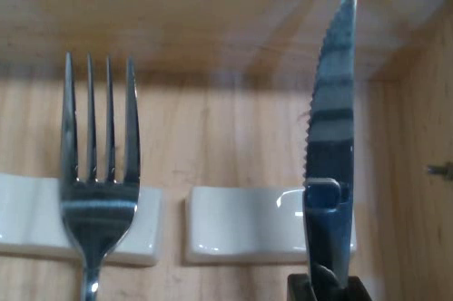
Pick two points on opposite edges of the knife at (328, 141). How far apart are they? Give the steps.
Actual span ≈ 1.4 cm
Edge pixels: (307, 141), (353, 142)
Span in the image = √((353 − 307)² + (142 − 141)²) = 46 px
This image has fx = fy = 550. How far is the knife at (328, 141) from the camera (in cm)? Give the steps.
Distance from the camera = focal length × actual span / span in the image = 550 × 1.4 / 46 = 16.7 cm
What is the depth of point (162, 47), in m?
0.258
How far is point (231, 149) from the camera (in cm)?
26.6
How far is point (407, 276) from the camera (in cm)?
25.2
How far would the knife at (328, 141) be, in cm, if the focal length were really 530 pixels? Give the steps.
Distance from the camera = focal length × actual span / span in the image = 530 × 1.4 / 46 = 16.1 cm
